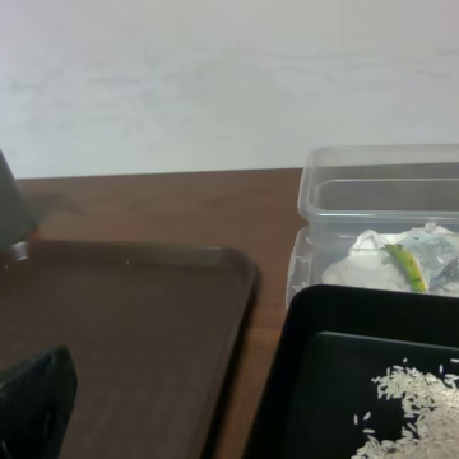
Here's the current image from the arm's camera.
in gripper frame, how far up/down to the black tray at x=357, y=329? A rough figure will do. The gripper should go 132 mm down.
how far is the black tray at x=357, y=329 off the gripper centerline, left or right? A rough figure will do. I'd say 66 mm to the right.
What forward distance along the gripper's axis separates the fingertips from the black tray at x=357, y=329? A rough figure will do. Something like 186 mm.
